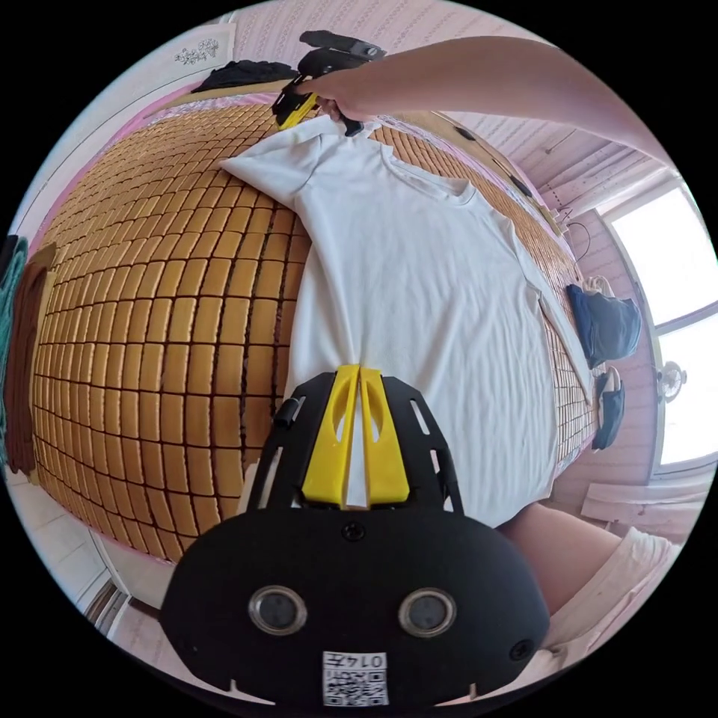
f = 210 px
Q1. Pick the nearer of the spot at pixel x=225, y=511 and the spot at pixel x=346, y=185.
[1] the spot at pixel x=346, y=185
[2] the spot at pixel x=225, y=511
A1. [2] the spot at pixel x=225, y=511

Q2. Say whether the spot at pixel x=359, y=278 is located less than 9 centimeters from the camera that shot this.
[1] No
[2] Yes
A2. [1] No

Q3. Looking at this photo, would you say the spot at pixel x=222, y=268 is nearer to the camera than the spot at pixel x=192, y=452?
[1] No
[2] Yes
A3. [1] No

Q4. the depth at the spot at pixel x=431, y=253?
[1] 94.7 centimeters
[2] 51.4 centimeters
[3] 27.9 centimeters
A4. [3] 27.9 centimeters

